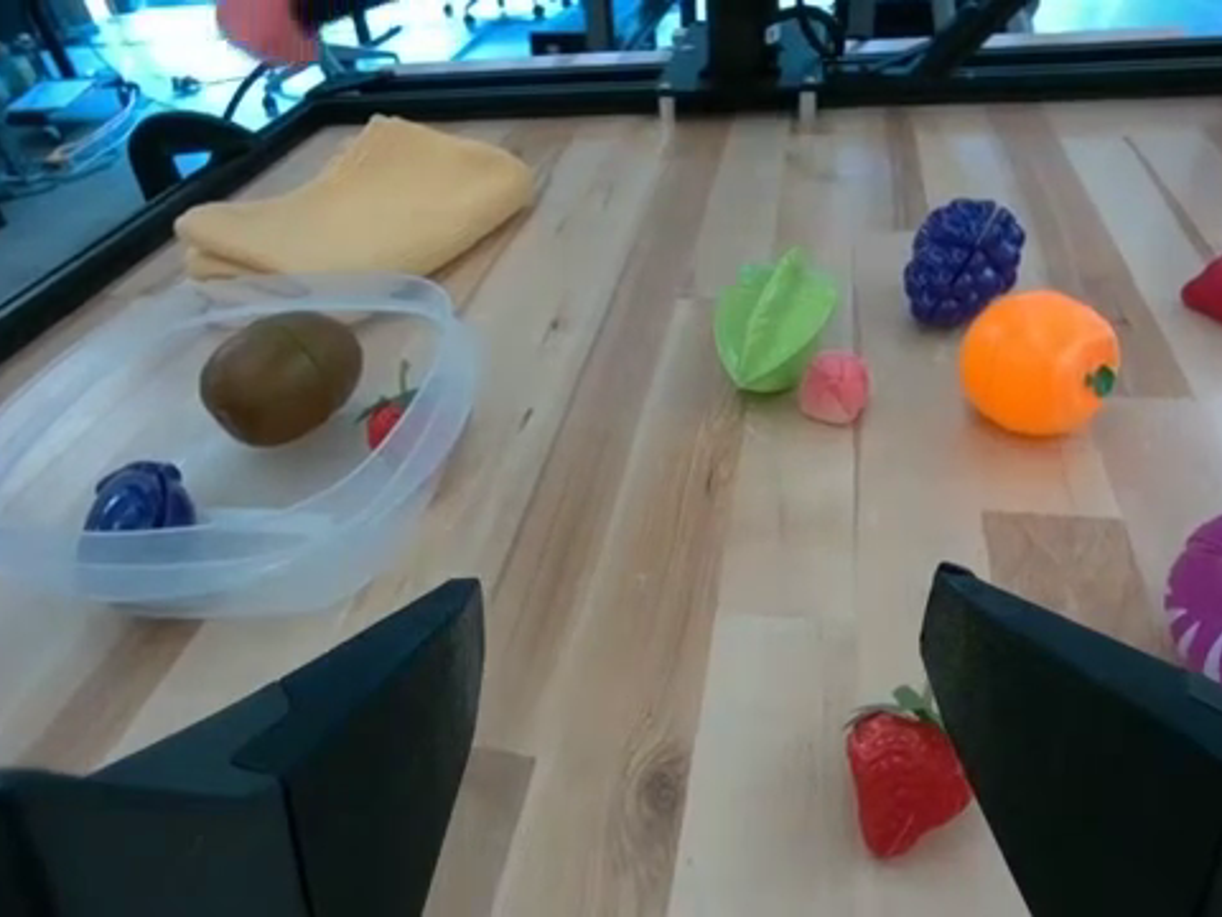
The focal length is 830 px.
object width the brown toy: 6.4cm
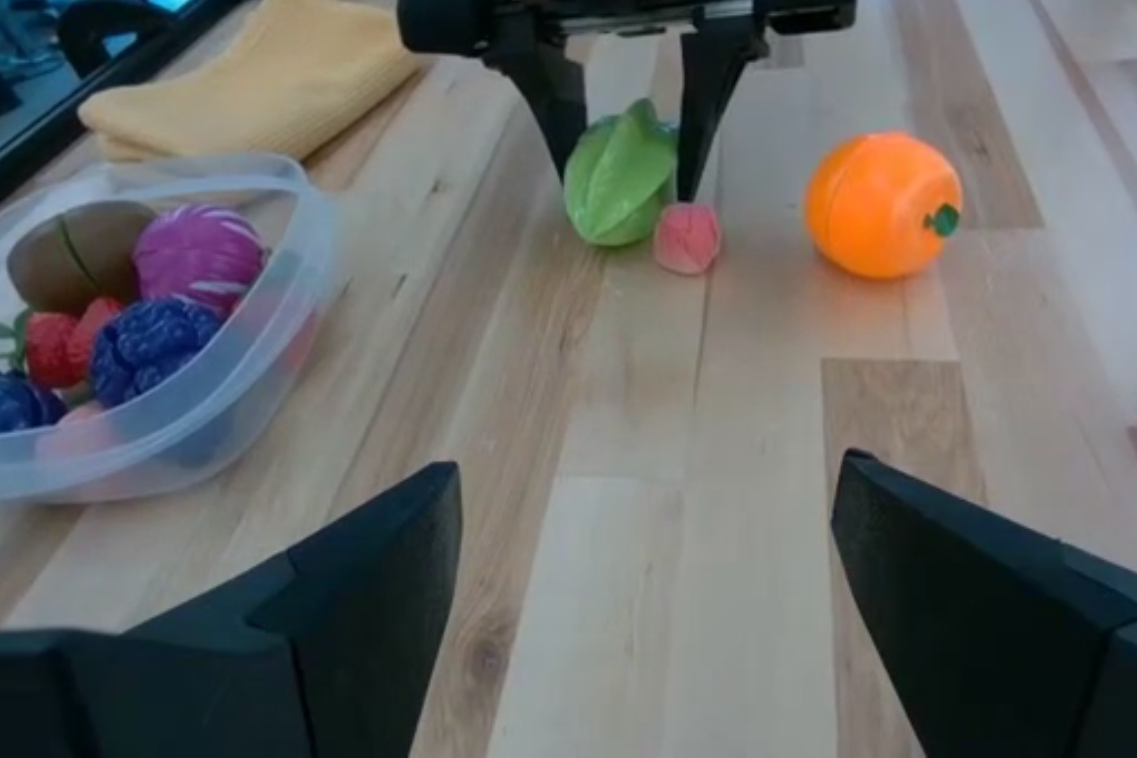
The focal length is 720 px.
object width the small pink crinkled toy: 2.7cm
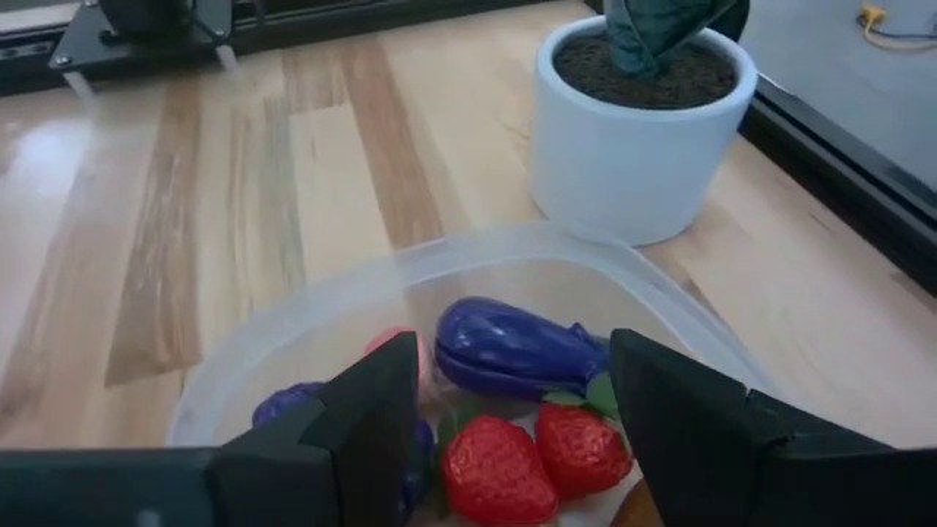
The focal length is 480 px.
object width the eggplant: 2.9cm
